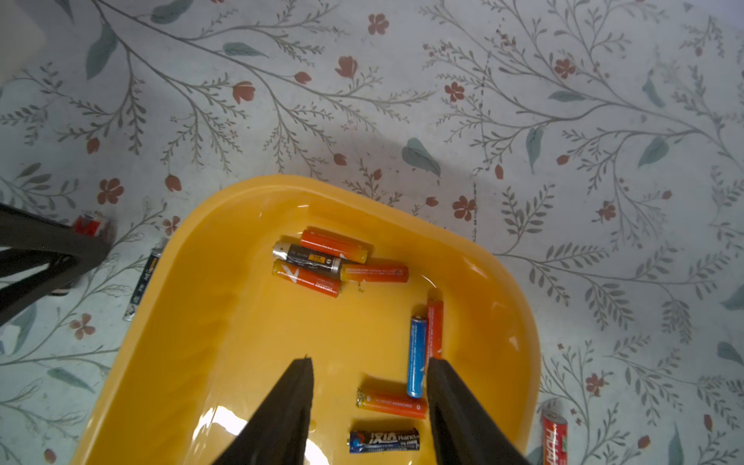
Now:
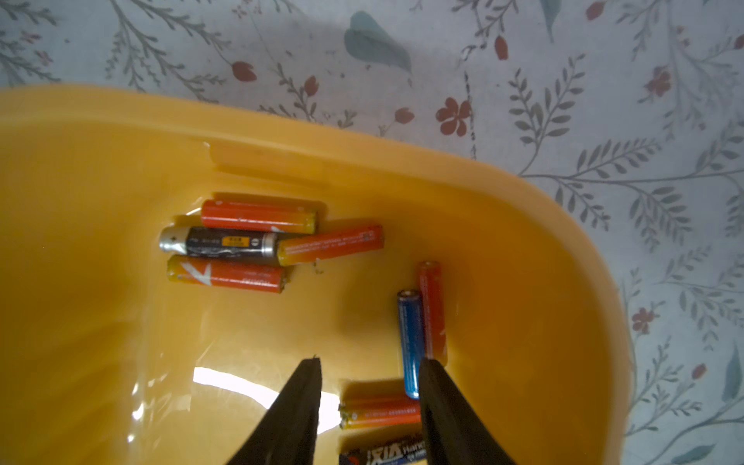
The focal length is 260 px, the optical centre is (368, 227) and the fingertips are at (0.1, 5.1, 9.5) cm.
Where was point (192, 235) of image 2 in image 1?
[292, 248]
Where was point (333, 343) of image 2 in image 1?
[361, 342]
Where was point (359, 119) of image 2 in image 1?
[403, 198]
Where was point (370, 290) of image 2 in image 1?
[393, 310]
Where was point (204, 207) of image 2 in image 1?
[303, 234]
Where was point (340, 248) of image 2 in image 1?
[379, 276]
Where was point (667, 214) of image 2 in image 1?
[613, 303]
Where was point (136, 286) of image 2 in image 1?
[251, 274]
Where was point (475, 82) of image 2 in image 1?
[480, 189]
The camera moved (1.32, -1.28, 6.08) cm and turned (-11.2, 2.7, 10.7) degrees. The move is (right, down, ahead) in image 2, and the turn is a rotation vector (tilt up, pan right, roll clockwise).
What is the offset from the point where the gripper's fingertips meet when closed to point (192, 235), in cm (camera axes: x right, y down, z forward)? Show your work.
Match in image 1: (292, 248)
Lens distortion: small
Without the rotation = (292, 248) rotated by (11.2, -2.7, -10.7) degrees = (279, 212)
Disparity in x = 279 - 192 = 87 px
Pixels from centre = 279 - 368 = -89 px
Depth = (focal length · move right - pixels from centre · move ahead) / disparity = (260 · 1.32 - (-89) · 6.08) / 87 = (343.2 - (-541.12)) / 87 = 884.32 / 87 = 10.2 cm
Right of the camera = (x - centre x) · depth / focal length = (192 - 368) · 10.2 / 260 = -6.9 cm
Down from the camera = (y - centre y) · depth / focal length = (235 - 227) · 10.2 / 260 = 0.3 cm
From the fingertips = (right, down, depth) - fingertips = (-6.9, 0.3, 10.2) - (0.1, 5.1, 9.5) = (-7.0, -4.8, 0.7) cm
If I closed now, would that point be between the fingertips? no
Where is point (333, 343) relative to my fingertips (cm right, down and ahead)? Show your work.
Match in image 1: (361, 342)
Lens distortion: small
Without the rotation = (361, 342) rotated by (11.2, -2.7, -10.7) degrees = (365, 286)
Disparity in y = 286 - 343 = -57 px
Pixels from centre = 286 - 227 = 59 px
Depth = (focal length · move down - pixels from centre · move ahead) / disparity = (260 · (-1.28) - 59 · 6.08) / (-57) = (-332.8 - 358.72) / (-57) = -691.52 / (-57) = 12.1 cm
Right of the camera ≈ -1.6 cm
Down from the camera ≈ 5.0 cm
From the fingertips = (right, down, depth) - fingertips = (-1.6, 5.0, 12.1) - (0.1, 5.1, 9.5) = (-1.7, -0.1, 2.6) cm
If I closed now, would that point be between the fingertips? no
